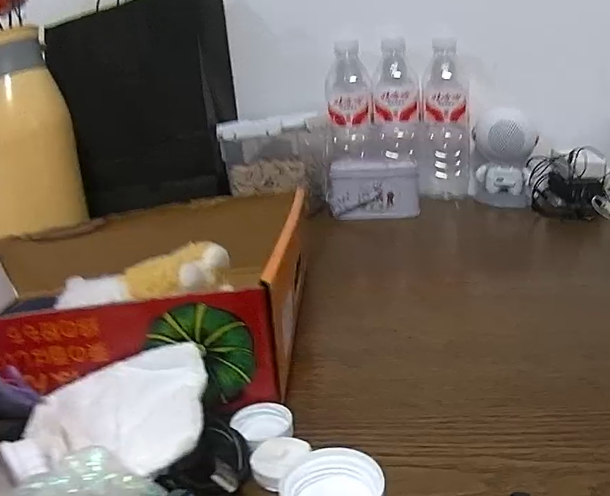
(1) I'm trying to tell which is farther from the camera, the brown wooden table at pixel (528, 358) or the spot at (331, 193).
Solution: the spot at (331, 193)
(2) Which is the far one, the spot at (459, 258) or the red cardboard box at pixel (70, 350)?
Solution: the spot at (459, 258)
(3) When you look at this photo, can you tell me which of the two, the spot at (304, 146) or the spot at (378, 400), is positioned farther away from the camera that took it?
Solution: the spot at (304, 146)
